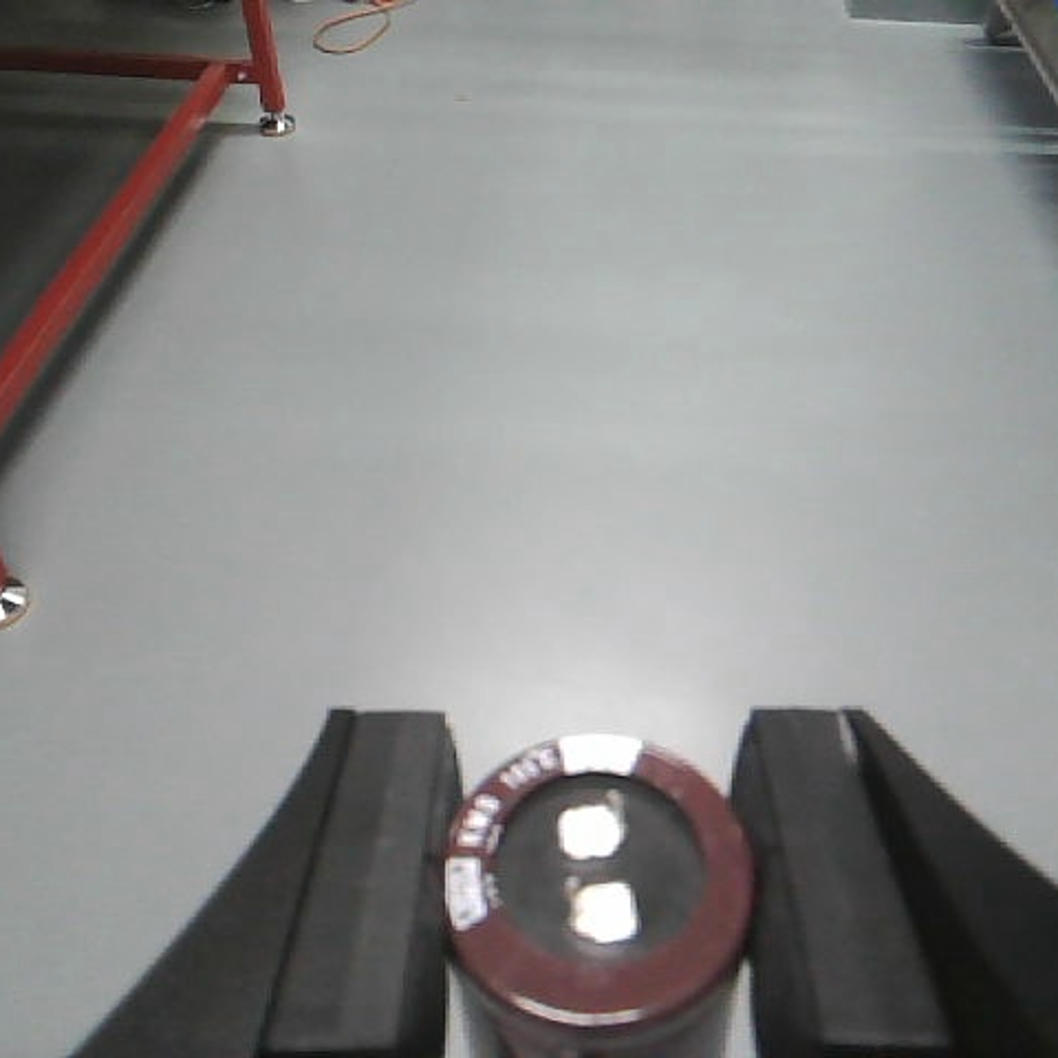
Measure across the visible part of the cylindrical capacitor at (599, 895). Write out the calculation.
Actual size ≈ 2.8 cm
Edge pixels: (446, 895), (750, 895)
Size in pixels = 750 − 446 = 304 px
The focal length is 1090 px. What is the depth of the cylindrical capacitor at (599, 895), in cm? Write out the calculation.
Depth = focal length × actual size / size in pixels = 1090 × 2.8 / 304 = 10.0 cm
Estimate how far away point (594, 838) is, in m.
0.106
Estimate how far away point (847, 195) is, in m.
2.306
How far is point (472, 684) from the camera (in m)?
1.366
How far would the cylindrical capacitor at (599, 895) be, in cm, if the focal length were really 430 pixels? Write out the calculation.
Depth = focal length × actual size / size in pixels = 430 × 2.8 / 304 = 4.0 cm
